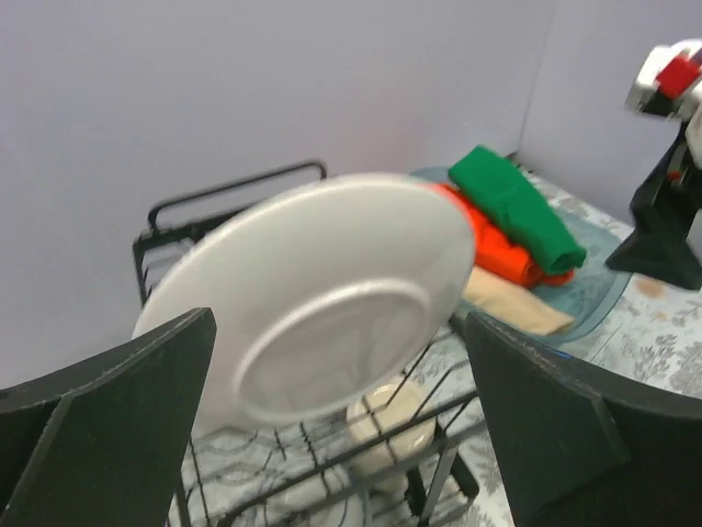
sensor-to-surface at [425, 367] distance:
0.56 m
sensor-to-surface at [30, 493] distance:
0.06 m
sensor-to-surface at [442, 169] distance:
0.76 m
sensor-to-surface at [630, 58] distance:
0.67 m
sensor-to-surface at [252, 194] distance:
0.60 m
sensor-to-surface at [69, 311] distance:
0.54 m
